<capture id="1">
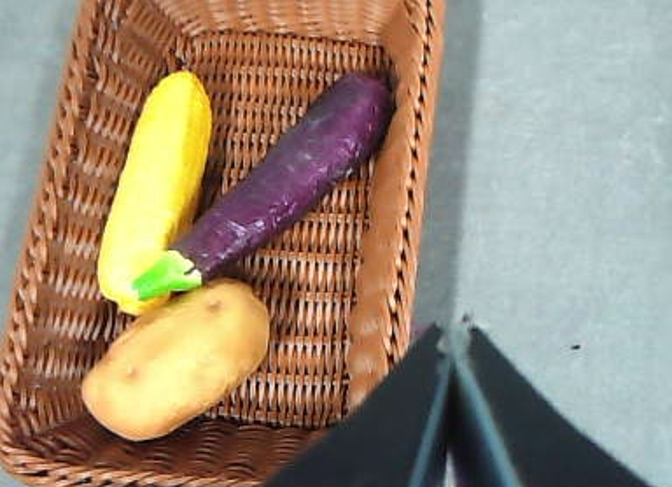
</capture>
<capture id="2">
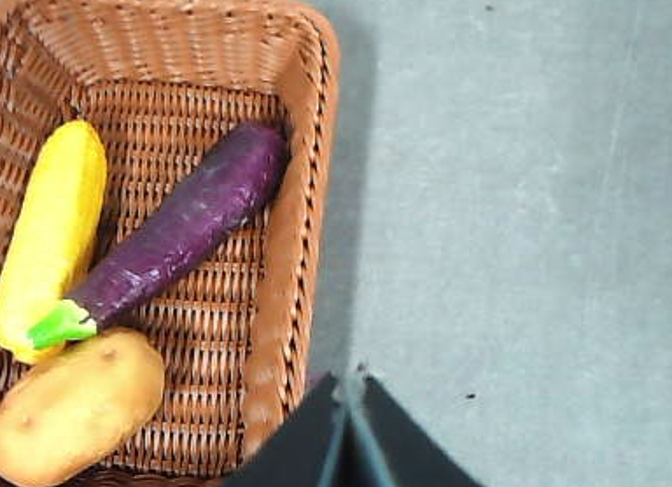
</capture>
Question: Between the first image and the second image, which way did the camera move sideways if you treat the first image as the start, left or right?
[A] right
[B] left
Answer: A

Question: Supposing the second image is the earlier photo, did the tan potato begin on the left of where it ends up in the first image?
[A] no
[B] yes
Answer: B

